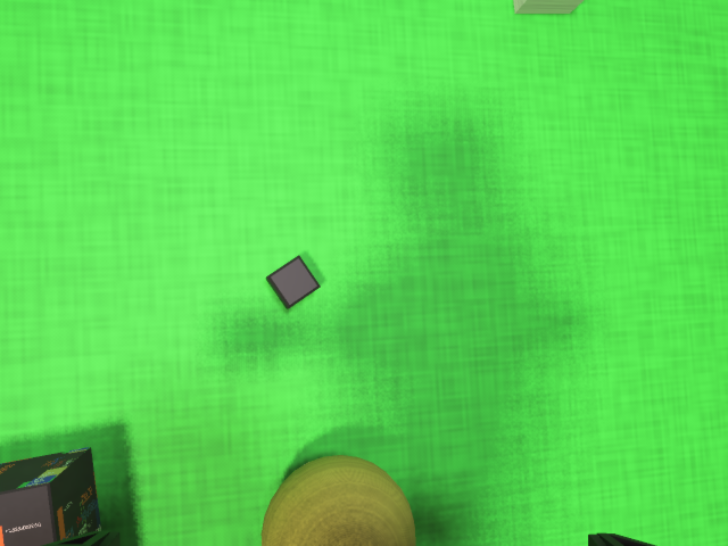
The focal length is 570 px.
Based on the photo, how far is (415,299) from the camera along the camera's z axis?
11.68 inches

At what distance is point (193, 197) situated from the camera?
0.910 feet

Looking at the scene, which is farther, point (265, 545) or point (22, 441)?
point (22, 441)

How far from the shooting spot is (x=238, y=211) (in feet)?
0.923

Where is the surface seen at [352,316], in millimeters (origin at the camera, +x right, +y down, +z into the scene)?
(-6, 22, 289)

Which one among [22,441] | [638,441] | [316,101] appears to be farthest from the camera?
[638,441]

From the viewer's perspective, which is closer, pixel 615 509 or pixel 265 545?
pixel 265 545

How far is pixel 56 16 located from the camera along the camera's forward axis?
27.0 cm

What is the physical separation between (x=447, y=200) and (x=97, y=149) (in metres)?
0.176

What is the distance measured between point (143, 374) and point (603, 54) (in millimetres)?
307

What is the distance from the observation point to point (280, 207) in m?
0.286

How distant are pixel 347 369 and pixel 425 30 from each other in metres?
0.187

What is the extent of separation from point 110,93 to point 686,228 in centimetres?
32.3

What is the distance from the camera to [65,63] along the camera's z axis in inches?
10.61

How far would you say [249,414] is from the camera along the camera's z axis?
275 millimetres

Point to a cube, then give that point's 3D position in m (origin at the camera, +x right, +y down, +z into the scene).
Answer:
[292, 282], at (-0.033, 0.005, 0.266)

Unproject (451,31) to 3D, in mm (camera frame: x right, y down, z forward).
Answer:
(48, -133, 312)

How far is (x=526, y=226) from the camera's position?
0.313 meters

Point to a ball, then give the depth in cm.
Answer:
[339,506], 22.3 cm
